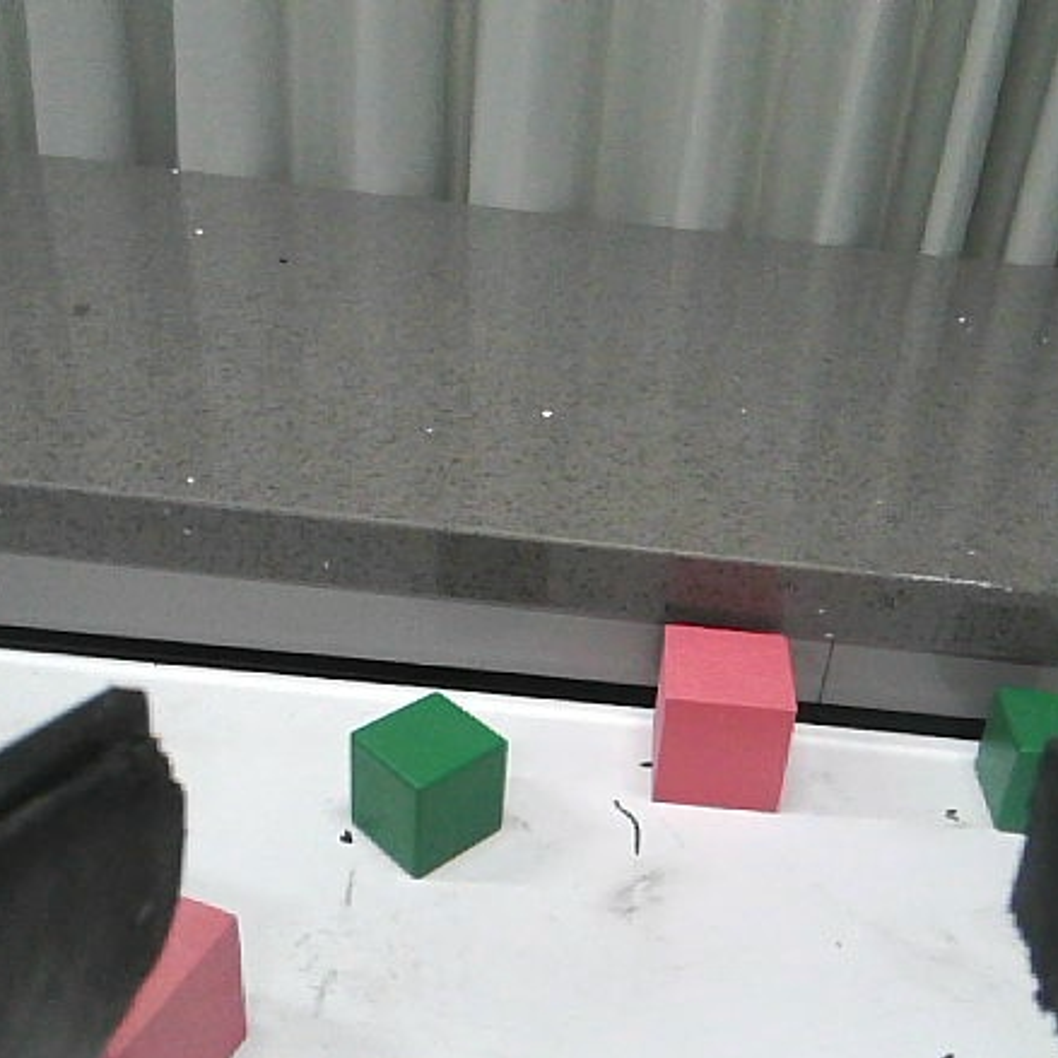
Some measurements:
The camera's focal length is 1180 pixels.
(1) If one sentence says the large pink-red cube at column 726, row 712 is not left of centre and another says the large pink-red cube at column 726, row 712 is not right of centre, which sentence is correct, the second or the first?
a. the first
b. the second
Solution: a
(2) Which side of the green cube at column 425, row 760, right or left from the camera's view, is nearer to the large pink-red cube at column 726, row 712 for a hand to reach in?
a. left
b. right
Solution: b
